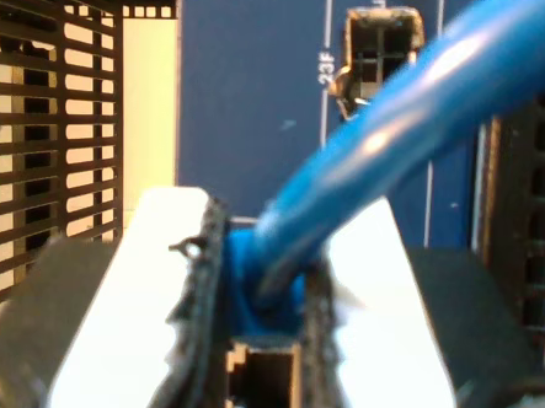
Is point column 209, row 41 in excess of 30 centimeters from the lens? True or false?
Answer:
false
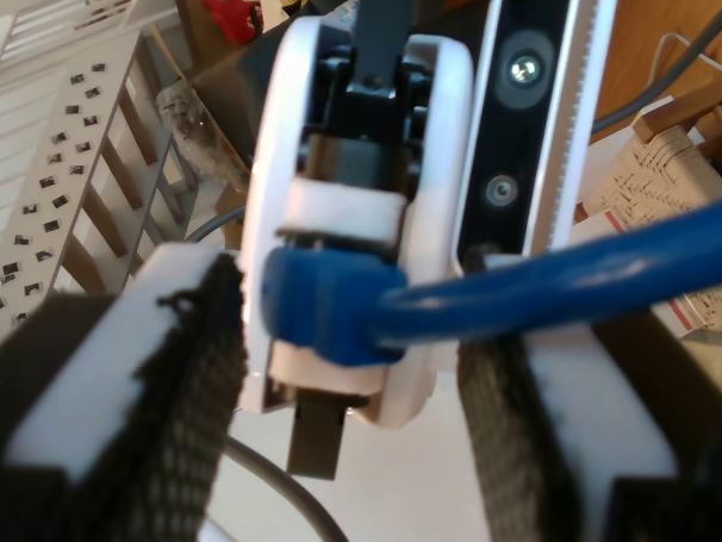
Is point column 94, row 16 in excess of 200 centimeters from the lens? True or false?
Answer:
true
